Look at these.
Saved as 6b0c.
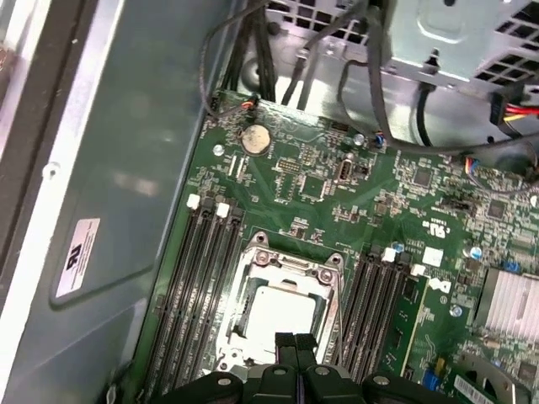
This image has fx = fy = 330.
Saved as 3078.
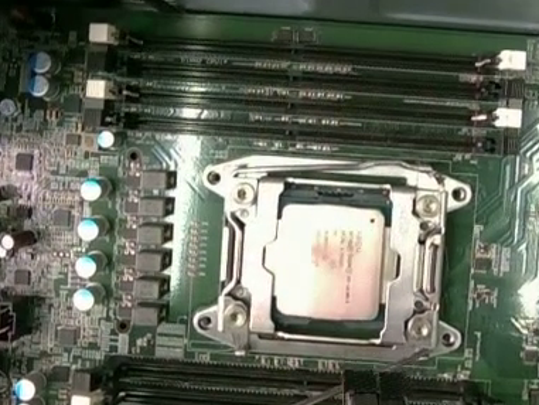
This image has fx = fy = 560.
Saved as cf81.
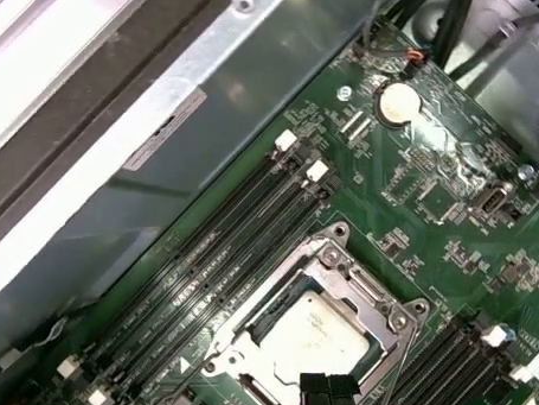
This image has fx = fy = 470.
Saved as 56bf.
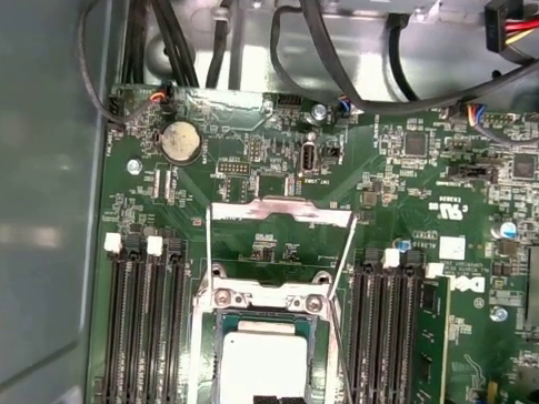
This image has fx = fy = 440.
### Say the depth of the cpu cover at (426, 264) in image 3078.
0.206 m

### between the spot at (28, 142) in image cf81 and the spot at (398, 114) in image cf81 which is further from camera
the spot at (398, 114) in image cf81

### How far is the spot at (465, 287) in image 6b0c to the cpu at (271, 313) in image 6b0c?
0.140 m

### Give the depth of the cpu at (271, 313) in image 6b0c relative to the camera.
0.228 m

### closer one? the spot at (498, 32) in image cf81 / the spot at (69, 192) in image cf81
the spot at (69, 192) in image cf81

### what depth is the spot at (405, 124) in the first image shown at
0.253 m

